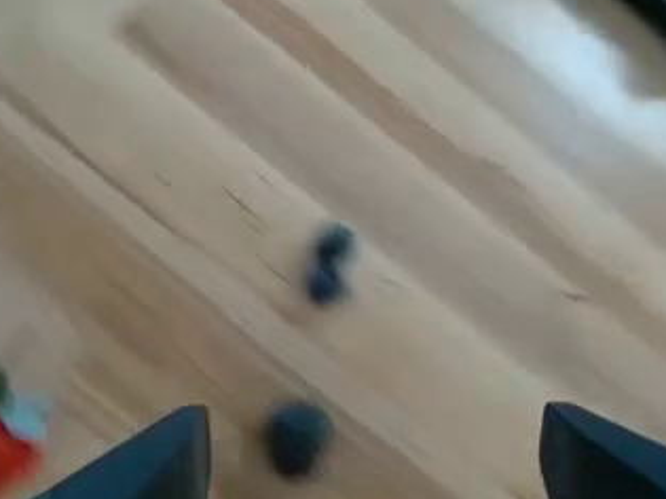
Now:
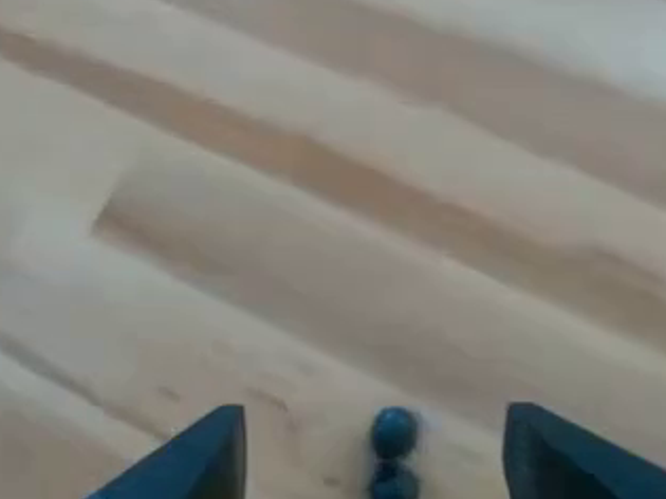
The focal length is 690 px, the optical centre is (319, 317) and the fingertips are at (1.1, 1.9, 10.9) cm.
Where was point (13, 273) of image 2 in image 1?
[34, 45]
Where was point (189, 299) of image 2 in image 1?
[185, 110]
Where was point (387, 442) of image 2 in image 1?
[325, 247]
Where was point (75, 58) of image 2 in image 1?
out of view
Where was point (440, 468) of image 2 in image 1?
[361, 283]
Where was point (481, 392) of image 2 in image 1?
[395, 233]
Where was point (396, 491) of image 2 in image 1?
[329, 285]
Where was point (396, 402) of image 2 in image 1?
[335, 220]
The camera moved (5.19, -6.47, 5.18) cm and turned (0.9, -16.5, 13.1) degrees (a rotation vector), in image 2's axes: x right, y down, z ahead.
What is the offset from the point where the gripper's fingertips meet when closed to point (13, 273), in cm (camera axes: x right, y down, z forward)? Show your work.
In image 1: (34, 45)
Lens distortion: small
With the camera's turn undone = (34, 45) rotated by (-0.9, 16.5, -13.1) degrees = (199, 123)
Shift in x = 199 - 13 = 186 px
Pixels from centre = 199 - 319 = -120 px
Depth = (focal length * move right - pixels from centre * move ahead) / shift = (690 * 5.19 - (-120) * 5.18) / 186 = (3581.1 - (-621.6)) / 186 = 4202.7 / 186 = 22.6 cm
Right of the camera = (x - centre x) * depth / focal length = (13 - 319) * 22.6 / 690 = -10.0 cm
Down from the camera = (y - centre y) * depth / focal length = (273 - 317) * 22.6 / 690 = -1.4 cm
Offset = (right, down, depth) - fingertips = (-10.0, -1.4, 22.6) - (1.1, 1.9, 10.9) = (-11.1, -3.3, 11.7) cm
Would the fingertips close on that exact spot? no
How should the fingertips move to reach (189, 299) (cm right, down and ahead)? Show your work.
In image 1: (185, 110)
Lens distortion: small
With the camera's turn undone = (185, 110) rotated by (-0.9, 16.5, -13.1) degrees = (343, 139)
Shift in y = 139 - 299 = -160 px
Pixels from centre = 139 - 317 = -178 px
Depth = (focal length * move down - pixels from centre * move ahead) / shift = (690 * (-6.47) - (-178) * 5.18) / (-160) = (-4464.3 - (-922.04)) / (-160) = -3542.26 / (-160) = 22.1 cm
Right of the camera = (x - centre x) * depth / focal length = (189 - 319) * 22.1 / 690 = -4.2 cm
Down from the camera = (y - centre y) * depth / focal length = (299 - 317) * 22.1 / 690 = -0.6 cm
Offset = (right, down, depth) - fingertips = (-4.2, -0.6, 22.1) - (1.1, 1.9, 10.9) = (-5.3, -2.5, 11.2) cm
Would the fingertips close on that exact spot? no
